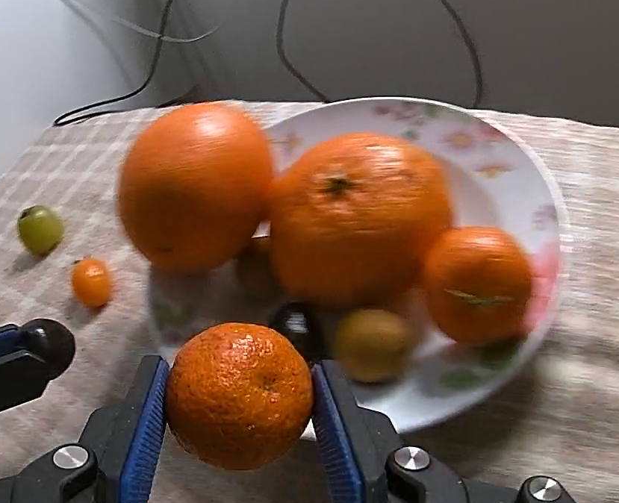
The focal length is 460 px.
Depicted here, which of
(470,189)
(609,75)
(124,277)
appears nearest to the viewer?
(470,189)

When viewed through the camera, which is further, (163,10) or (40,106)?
(163,10)

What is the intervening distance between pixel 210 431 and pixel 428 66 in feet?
1.77

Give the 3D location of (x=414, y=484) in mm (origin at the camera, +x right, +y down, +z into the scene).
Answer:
(20, 42, 75)

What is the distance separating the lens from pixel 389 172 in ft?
0.51

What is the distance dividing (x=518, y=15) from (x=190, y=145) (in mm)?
454

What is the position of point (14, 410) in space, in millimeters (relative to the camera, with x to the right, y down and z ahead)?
(-155, 87, 199)

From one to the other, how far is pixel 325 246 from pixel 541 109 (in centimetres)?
49.5

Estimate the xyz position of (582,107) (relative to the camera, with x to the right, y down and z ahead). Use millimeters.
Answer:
(347, -175, 482)

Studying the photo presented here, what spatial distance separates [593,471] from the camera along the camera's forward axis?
12.7 centimetres

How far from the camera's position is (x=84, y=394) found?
0.657ft

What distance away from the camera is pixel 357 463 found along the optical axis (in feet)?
0.26

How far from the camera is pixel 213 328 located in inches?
4.62

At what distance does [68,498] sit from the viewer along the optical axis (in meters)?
0.06

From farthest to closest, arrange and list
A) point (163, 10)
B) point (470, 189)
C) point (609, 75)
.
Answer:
point (163, 10) → point (609, 75) → point (470, 189)

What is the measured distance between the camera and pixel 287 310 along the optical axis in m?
0.17

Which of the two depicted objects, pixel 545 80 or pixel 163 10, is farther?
pixel 163 10

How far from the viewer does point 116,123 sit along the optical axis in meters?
0.39

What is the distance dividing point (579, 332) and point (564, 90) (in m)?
0.44

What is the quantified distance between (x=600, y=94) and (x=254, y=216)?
50.6cm

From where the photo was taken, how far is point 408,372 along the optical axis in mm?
155

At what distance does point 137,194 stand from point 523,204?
0.508ft
